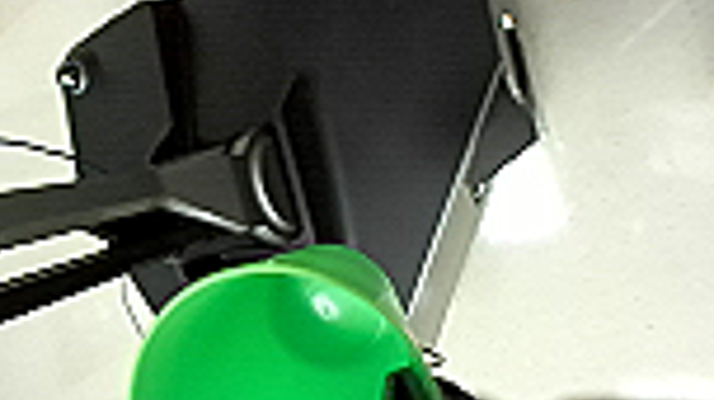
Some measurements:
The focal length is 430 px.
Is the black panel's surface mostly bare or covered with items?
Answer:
The part of the black panel I can see is mostly bare.
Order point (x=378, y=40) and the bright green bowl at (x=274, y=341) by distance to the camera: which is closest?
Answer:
the bright green bowl at (x=274, y=341)
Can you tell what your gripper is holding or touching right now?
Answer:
I can't tell for sure, though a rounded green object is at the bottom edge of my view.
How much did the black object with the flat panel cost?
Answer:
I can't tell its price from this photo.
